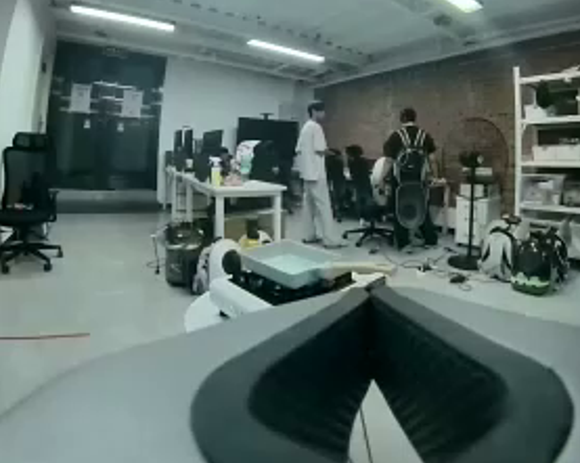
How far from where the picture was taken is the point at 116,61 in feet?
14.071

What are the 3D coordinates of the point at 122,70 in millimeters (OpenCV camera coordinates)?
(-2726, -2288, 4367)

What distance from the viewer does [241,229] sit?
2651mm

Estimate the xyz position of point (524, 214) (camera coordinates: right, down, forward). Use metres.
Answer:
(2.245, -0.029, 2.597)

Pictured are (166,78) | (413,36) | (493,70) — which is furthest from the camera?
(166,78)

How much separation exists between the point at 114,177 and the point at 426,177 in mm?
4479

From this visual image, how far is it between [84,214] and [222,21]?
3.140m

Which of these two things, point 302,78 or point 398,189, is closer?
point 398,189

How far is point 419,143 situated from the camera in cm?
286.0

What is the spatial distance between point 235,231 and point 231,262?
0.421 meters

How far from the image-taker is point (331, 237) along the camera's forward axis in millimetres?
3624

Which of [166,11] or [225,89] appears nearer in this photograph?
[166,11]

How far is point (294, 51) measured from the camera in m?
3.835

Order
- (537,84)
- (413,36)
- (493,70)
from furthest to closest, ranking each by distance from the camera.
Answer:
(413,36)
(493,70)
(537,84)

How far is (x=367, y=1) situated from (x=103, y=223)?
13.485 ft

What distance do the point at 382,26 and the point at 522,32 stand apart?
1.782 metres

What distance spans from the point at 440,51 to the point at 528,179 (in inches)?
82.44

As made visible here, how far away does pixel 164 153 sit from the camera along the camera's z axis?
15.750 ft

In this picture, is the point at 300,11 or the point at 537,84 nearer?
the point at 537,84

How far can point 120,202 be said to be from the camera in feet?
15.960

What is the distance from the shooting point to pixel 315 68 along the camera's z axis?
493.9 centimetres

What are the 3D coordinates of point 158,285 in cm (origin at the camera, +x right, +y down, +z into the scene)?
(-98.1, 43.2, 246.4)

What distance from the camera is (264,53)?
4423 millimetres
